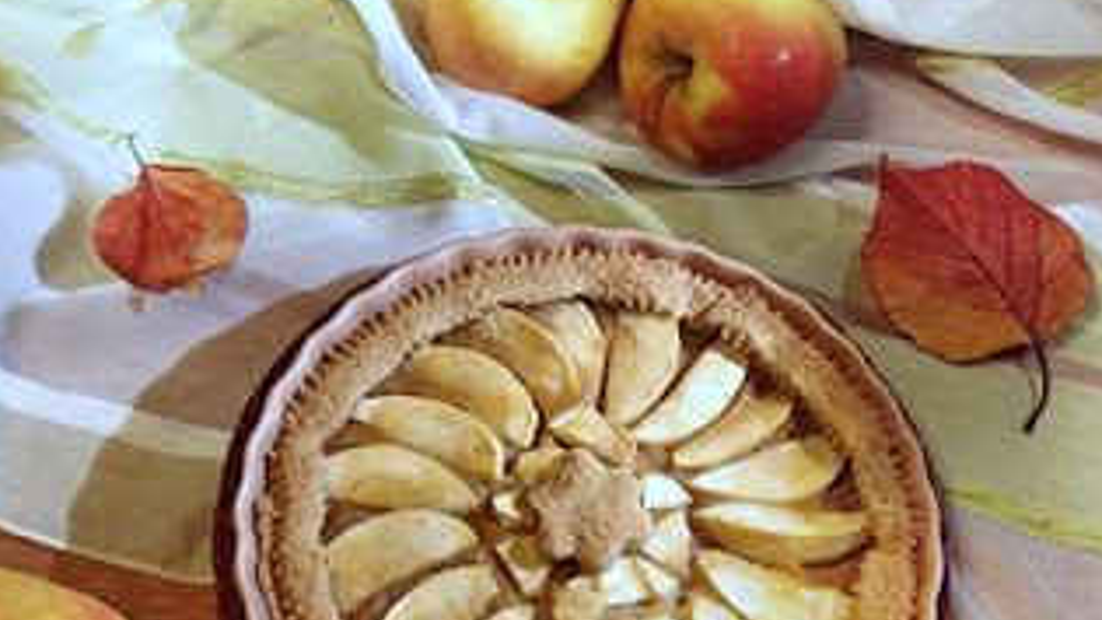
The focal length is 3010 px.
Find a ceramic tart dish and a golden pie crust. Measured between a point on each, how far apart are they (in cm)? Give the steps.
Ceramic tart dish: pixel (585, 565), depth: about 106.7 cm
Golden pie crust: pixel (774, 369), depth: about 111.7 cm
Gap in the image plane: about 10.0 cm
Depth gap = 111.7 - 106.7 = 5.0 cm
Total distance = sqrt(gap in the image plane^2 + depth gap^2) = sqrt(10.0^2 + 5.0^2) = 11.2 cm
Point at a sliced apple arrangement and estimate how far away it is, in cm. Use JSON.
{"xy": [589, 551], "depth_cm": 106.3}
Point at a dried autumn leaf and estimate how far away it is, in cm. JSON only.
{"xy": [970, 264], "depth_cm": 117.2}
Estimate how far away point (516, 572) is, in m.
1.069
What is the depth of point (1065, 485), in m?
1.136
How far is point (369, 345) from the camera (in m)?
1.095
